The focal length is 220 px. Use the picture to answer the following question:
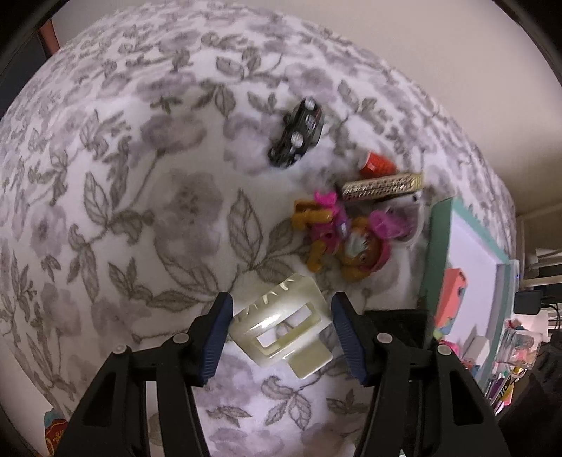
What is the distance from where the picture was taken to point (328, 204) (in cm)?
13.8

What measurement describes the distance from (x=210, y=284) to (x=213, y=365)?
7.4cm

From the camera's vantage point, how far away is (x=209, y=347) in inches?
3.02

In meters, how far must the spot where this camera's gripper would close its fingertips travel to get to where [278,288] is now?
0.022

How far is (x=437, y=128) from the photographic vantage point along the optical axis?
23.4cm

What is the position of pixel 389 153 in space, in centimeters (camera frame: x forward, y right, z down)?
(19.7, 11.8, -9.5)

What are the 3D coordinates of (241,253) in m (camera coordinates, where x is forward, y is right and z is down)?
(0.153, -0.028, 0.008)

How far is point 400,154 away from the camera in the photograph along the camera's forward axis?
201mm

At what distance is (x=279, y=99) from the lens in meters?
0.181

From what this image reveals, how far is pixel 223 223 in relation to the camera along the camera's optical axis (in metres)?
0.154

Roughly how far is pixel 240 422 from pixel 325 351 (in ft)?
0.346

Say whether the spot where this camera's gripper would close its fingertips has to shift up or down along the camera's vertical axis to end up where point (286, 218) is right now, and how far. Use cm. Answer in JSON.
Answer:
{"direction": "up", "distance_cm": 5.2}

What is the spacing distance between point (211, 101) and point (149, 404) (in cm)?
27.7

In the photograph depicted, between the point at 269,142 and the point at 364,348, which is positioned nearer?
the point at 364,348

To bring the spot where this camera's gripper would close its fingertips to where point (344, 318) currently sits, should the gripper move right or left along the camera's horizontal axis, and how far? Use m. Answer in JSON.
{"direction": "right", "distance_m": 0.031}

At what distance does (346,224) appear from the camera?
5.30 inches

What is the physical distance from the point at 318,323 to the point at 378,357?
0.154ft

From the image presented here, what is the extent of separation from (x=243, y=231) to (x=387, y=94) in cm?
27.0

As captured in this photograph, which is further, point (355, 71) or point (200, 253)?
point (355, 71)

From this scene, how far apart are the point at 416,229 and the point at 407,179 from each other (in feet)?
0.154

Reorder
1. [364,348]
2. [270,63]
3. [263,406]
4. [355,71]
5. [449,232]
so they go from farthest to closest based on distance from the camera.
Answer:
1. [355,71]
2. [270,63]
3. [449,232]
4. [263,406]
5. [364,348]

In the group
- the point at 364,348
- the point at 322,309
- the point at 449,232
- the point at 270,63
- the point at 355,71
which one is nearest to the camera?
the point at 364,348

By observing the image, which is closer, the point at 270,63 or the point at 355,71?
the point at 270,63

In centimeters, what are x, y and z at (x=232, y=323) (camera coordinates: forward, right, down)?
(10.6, -2.5, 4.3)

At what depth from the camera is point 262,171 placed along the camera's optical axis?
0.543 ft

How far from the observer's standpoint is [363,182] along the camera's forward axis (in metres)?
0.156

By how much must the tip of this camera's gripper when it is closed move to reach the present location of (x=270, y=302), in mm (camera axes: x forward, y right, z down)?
(-24, -4, -4)
